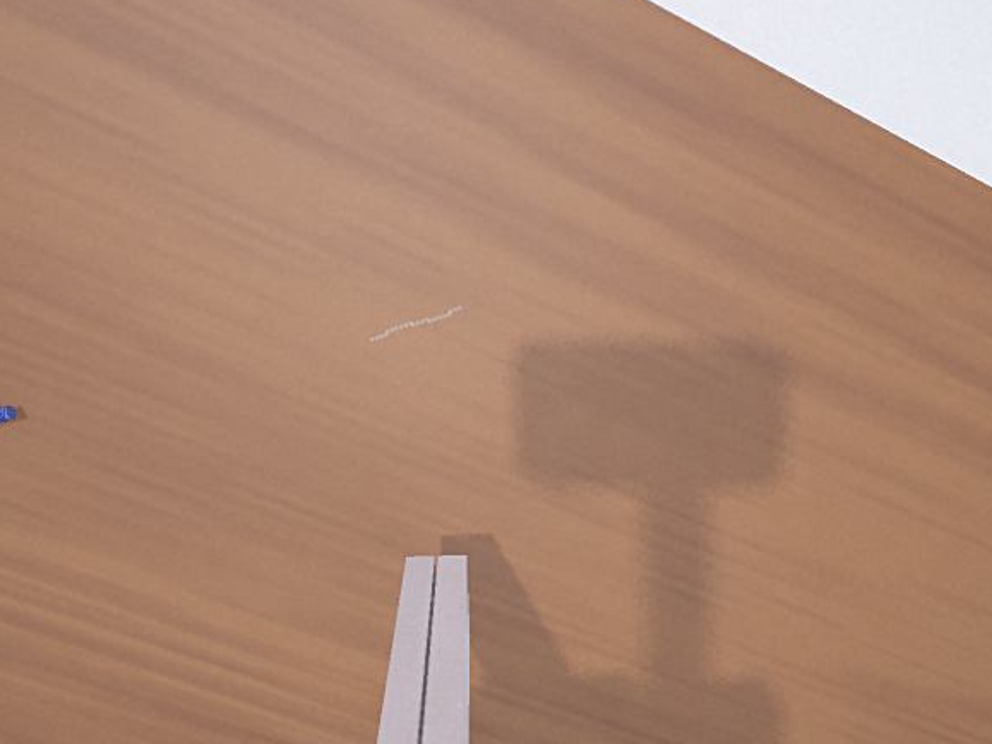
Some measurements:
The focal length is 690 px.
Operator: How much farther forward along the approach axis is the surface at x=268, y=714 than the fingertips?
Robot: Approx. 1.8 cm.
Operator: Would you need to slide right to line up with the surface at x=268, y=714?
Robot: nope
